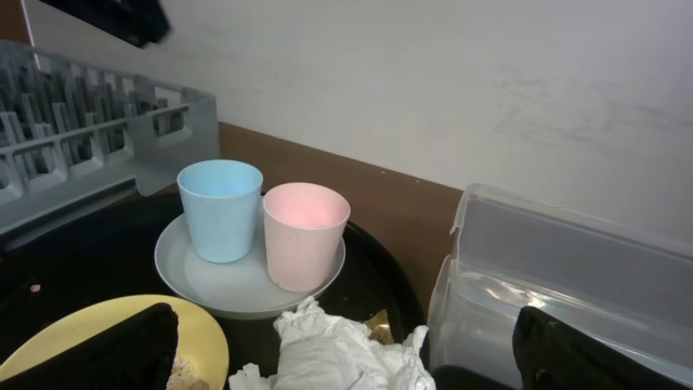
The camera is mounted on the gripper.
### which way from the gripper is the blue cup in the image, left or right?
Left.

### Is the plate at <203, 347> located left or right of the gripper in the camera view?
Left.

### To get the plate at <203, 347> to the blue cup, which way does it have to go in the frame: down or up?
Up.

